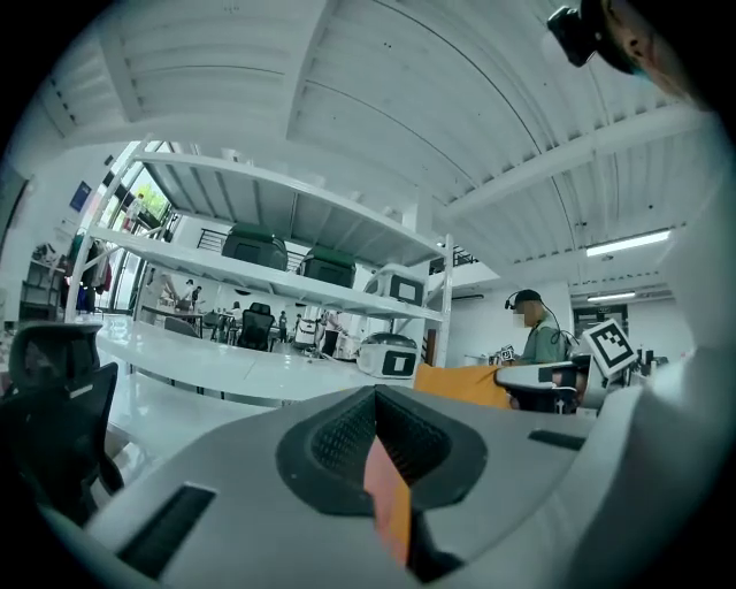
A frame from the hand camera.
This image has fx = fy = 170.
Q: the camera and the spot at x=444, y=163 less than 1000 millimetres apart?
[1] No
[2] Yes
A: [1]
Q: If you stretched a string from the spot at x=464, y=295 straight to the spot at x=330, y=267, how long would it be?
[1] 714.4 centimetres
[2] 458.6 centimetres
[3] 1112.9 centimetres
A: [2]
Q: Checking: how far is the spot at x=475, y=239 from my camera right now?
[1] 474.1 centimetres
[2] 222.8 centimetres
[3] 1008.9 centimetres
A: [2]
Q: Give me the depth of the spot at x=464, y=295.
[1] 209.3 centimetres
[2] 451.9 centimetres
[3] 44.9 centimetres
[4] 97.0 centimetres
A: [2]
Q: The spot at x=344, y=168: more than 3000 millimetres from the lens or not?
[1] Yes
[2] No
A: [2]
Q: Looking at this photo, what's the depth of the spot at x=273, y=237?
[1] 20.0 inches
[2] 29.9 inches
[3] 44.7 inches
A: [2]
